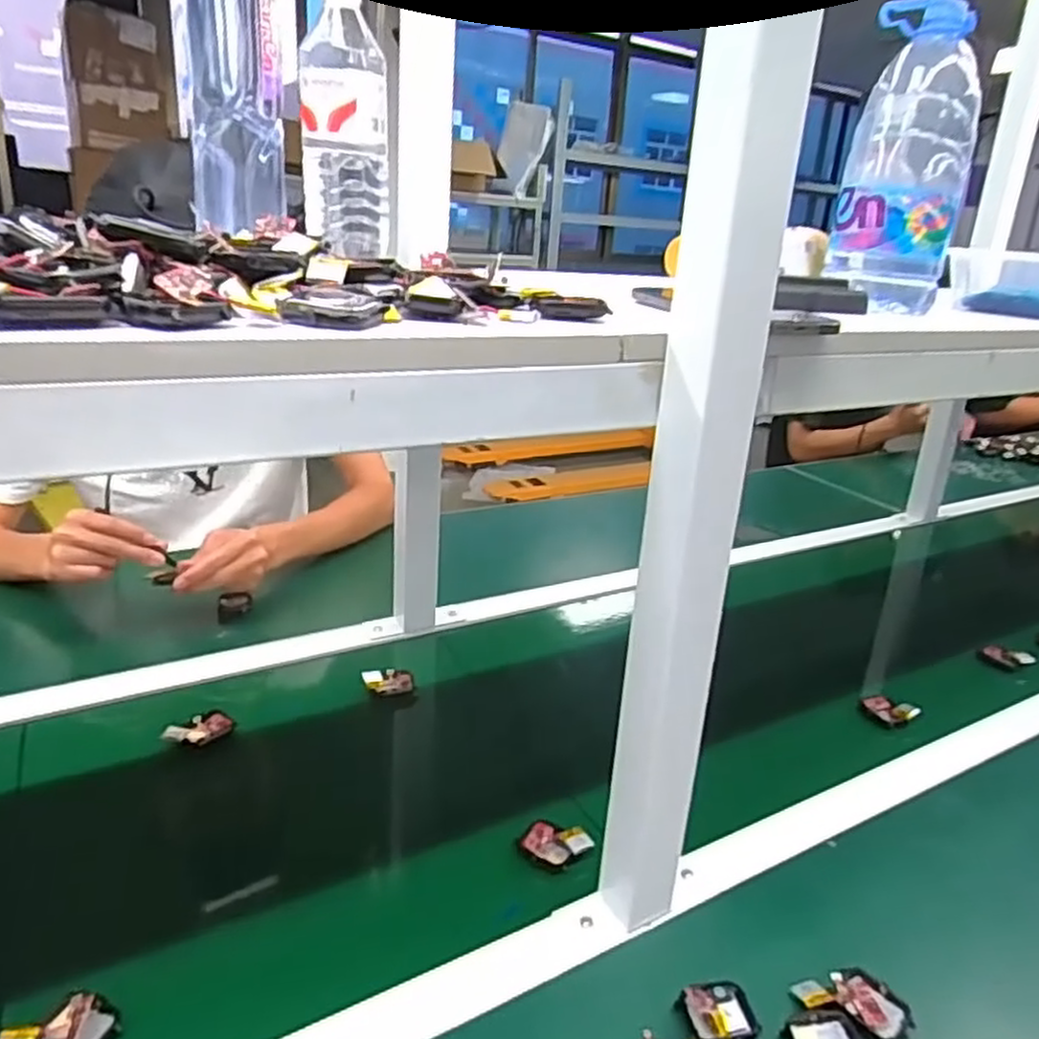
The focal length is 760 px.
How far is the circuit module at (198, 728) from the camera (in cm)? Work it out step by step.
Endpoints: (167, 742), (232, 718)
Real span ≈ 6.4 cm
Apparent span = √((232 - 167)² + (742 - 718)²) = 69 px
Distance from the camera = focal length × real span / apparent span = 760 × 6.4 / 69 = 70.5 cm
